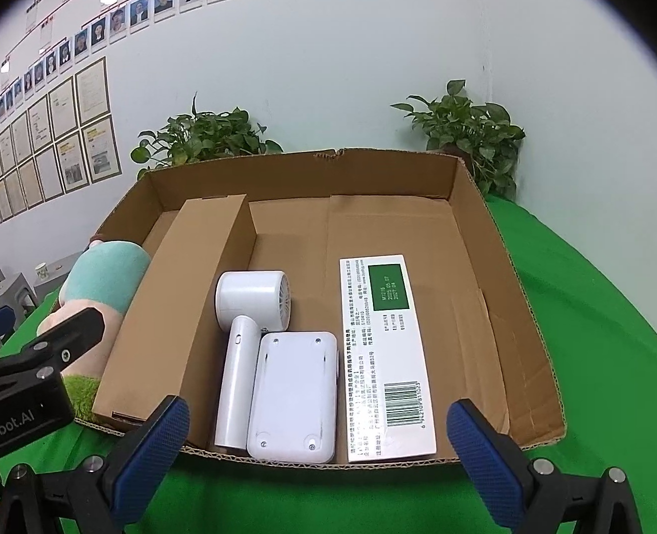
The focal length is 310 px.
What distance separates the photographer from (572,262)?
0.477m

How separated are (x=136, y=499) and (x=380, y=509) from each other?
0.178m

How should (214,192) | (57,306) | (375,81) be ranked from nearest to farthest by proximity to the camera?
(57,306)
(214,192)
(375,81)

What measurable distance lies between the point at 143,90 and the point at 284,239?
1.271m

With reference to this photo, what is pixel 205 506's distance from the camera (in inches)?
6.34

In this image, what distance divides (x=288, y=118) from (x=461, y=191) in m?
0.941

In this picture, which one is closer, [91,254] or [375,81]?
[91,254]

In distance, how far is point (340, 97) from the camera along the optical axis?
1.040 m

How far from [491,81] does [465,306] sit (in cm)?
106.9

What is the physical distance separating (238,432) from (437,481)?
15.2cm

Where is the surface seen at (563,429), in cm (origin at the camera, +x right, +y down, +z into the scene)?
(15.2, 9.5, 13.1)

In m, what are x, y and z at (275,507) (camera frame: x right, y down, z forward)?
(-0.037, 0.168, 0.166)

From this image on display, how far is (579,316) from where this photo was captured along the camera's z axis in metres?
0.331

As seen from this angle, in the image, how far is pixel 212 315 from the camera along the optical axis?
0.237m

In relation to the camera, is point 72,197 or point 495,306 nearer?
point 495,306

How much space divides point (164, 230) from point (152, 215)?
0.138 feet

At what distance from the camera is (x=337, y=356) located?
0.237 meters

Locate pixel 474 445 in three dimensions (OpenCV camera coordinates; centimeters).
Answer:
(4.7, 5.4, 7.6)

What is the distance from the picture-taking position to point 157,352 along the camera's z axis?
7.76 inches

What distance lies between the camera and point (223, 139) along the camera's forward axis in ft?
3.094

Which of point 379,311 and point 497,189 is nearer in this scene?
point 379,311

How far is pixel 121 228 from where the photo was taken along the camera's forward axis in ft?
1.135

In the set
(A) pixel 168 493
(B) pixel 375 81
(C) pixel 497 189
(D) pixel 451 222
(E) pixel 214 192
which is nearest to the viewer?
(A) pixel 168 493
